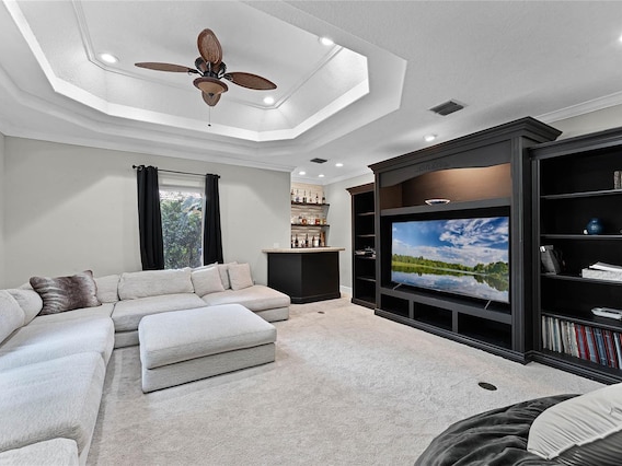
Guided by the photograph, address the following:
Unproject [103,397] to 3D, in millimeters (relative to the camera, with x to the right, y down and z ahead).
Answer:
(-1541, 1224, 2125)

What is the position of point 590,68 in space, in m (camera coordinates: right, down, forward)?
(2.16, -1.27, 2.23)

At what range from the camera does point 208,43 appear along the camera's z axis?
2.05 meters

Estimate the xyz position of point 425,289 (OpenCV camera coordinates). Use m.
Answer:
(1.55, 0.76, 3.91)

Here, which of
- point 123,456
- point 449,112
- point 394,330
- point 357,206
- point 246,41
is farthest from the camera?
point 357,206

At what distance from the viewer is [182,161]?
4551 millimetres

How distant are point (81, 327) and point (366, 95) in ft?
11.1

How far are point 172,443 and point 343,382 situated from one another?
49.9 inches

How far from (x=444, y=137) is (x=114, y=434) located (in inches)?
174

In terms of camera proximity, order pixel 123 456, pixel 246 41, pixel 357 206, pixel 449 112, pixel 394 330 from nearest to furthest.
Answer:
pixel 123 456
pixel 246 41
pixel 449 112
pixel 394 330
pixel 357 206

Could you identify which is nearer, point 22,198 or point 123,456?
point 123,456

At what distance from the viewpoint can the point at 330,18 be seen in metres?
1.75

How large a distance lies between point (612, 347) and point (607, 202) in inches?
49.9

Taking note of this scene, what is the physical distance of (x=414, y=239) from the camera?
13.0ft

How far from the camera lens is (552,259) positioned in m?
2.79

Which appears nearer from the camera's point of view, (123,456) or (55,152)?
(123,456)

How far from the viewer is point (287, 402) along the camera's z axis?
2065 mm

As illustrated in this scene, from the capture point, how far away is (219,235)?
4696mm

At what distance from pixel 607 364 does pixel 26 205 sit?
20.7 feet

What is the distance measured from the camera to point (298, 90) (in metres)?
3.32

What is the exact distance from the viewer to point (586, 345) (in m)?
2.55

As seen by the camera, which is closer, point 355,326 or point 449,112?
point 449,112

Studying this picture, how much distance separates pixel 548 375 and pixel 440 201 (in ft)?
6.68
